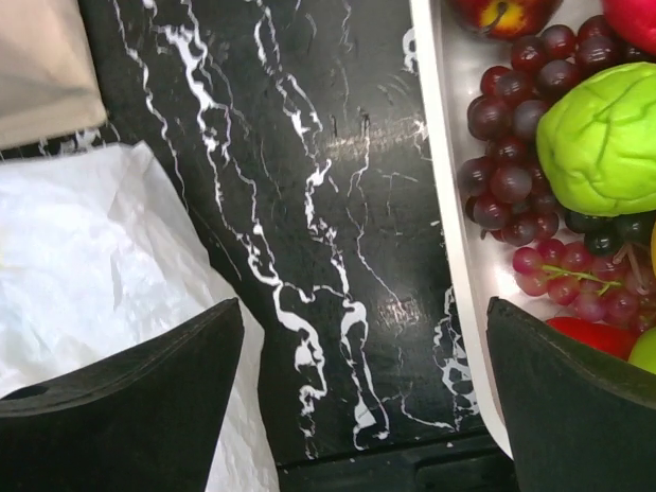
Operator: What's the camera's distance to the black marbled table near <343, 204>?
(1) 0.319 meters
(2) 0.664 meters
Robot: (1) 0.319 meters
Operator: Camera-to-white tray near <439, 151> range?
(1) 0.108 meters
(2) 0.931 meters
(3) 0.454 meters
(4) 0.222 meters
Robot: (4) 0.222 meters
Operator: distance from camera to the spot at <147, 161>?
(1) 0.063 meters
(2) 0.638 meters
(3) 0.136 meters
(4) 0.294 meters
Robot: (4) 0.294 meters
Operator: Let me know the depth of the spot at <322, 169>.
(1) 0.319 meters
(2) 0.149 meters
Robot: (1) 0.319 meters
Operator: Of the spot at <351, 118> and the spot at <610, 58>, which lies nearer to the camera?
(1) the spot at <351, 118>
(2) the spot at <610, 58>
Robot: (2) the spot at <610, 58>
